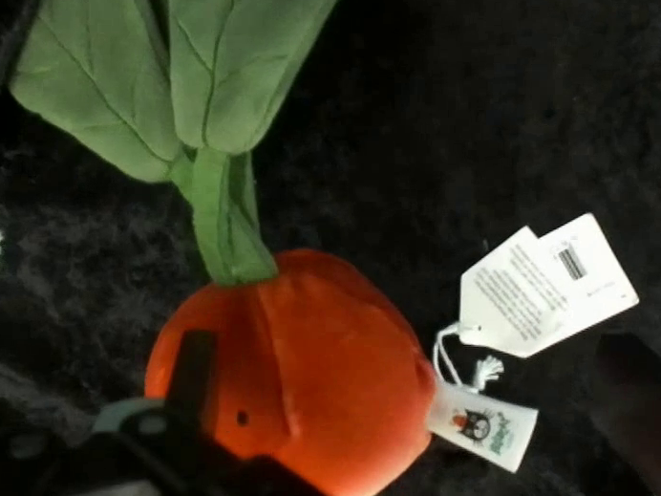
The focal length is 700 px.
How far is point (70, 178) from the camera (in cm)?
23.8
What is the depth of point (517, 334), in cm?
22.9
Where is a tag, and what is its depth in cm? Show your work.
Location: (512, 287)
Endpoints: (462, 342), (561, 266)
Span in the image = √((561 − 462)² + (342 − 266)²) = 125 px
Real span ≈ 4.0 cm
Distance = focal length × real span / span in the image = 700 × 4.0 / 125 = 22.4 cm
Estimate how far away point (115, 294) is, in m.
0.243
